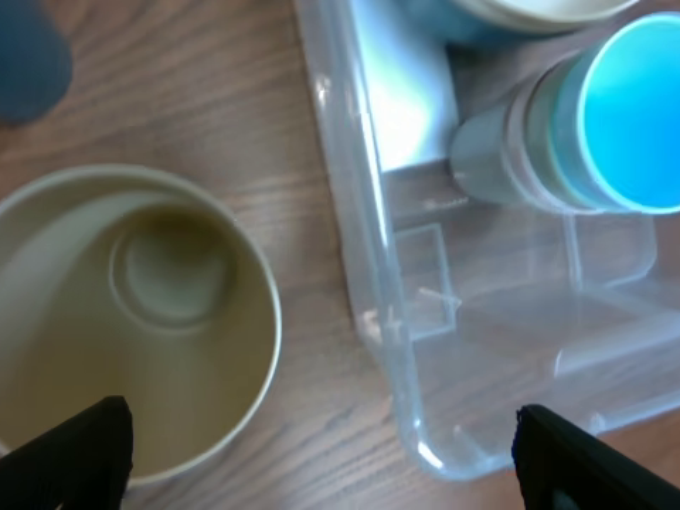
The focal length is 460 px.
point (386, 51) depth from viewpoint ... 30 cm
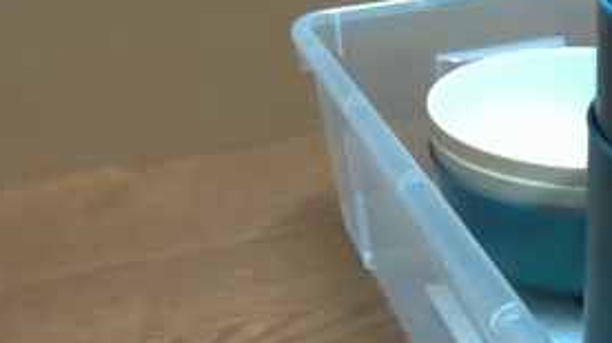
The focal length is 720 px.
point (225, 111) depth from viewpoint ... 61 cm
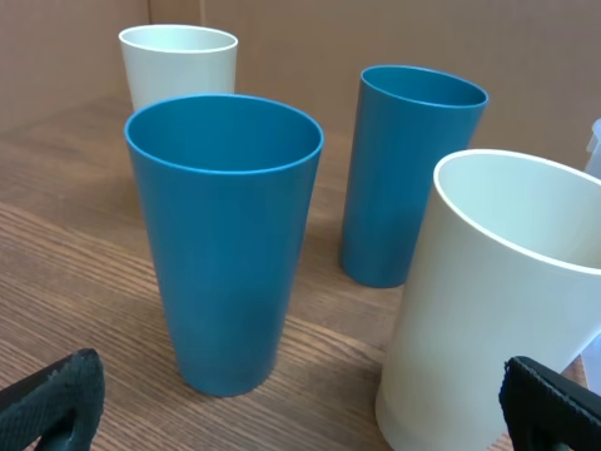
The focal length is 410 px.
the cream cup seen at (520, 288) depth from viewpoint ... 14 cm
